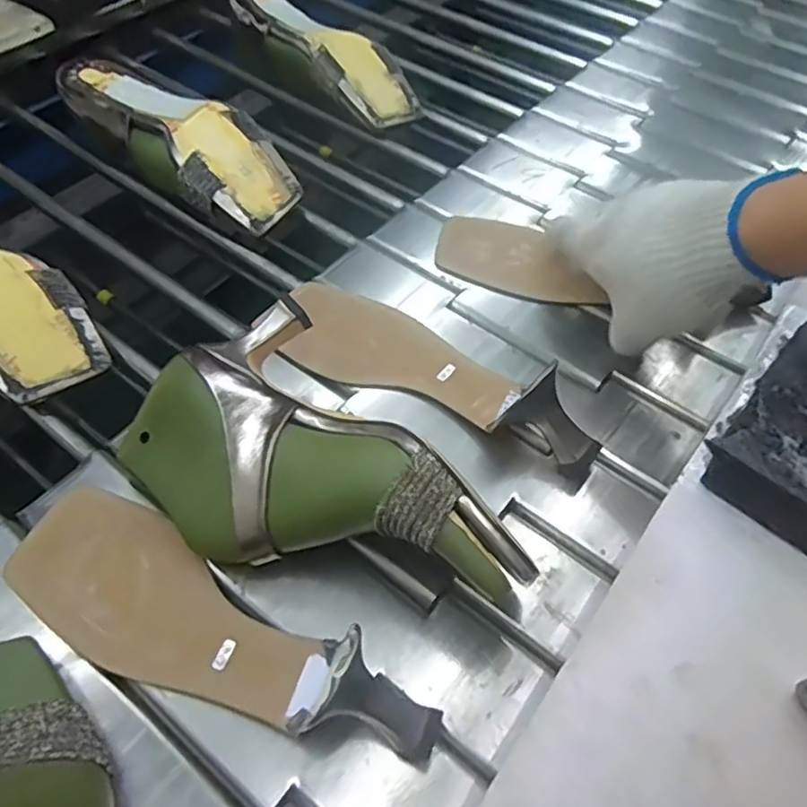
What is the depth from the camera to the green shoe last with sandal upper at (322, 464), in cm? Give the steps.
Edges: (251, 329), (519, 618)
Real span across the line of sight: about 20.9 cm
Span in the image = sqrt((519 - 251)^2 + (618 - 329)^2) = 394 px
Focal length: about 670 px
Distance = focal length * real span / span in the image = 670 * 20.9 / 394 = 35.5 cm
